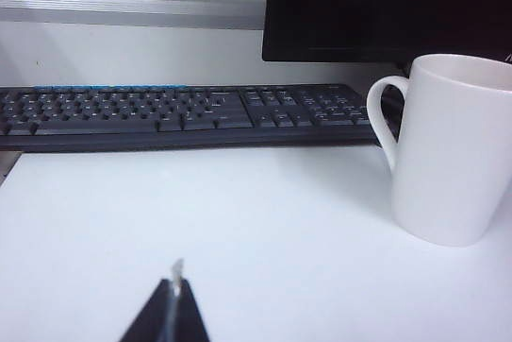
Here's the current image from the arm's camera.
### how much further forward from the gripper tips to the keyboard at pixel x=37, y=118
11.7 inches

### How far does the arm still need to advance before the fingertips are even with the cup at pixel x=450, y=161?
6.9 inches

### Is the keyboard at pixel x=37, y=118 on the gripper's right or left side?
left

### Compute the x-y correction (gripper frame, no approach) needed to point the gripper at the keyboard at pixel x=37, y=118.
left 6.6 inches; down 4.7 inches

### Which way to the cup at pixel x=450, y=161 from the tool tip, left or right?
right

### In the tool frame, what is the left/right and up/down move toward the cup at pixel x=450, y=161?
right 6.4 inches; down 3.2 inches

